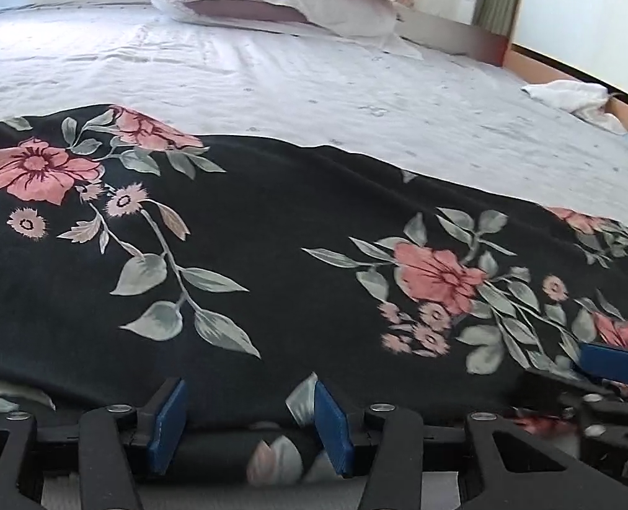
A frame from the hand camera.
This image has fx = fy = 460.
From the lens, pixel (142,18) is about 114.5 centimetres away.
From the viewpoint of this photo, pixel (460,175) is 46.6 centimetres away.
From the lens, pixel (94,364) is about 17.1 centimetres away.
Pixel (276,402) has a depth from the camera of 17.7 centimetres.
Straight-line distance, pixel (266,395) to pixel (460,175): 36.3 centimetres.
The range from the camera to pixel (266,395) is 17.9 centimetres.
Between pixel (149,254) and pixel (101,473), the one more in the foreground is pixel (101,473).
Pixel (149,254) and pixel (142,18) sit about 120.7 centimetres from each other.
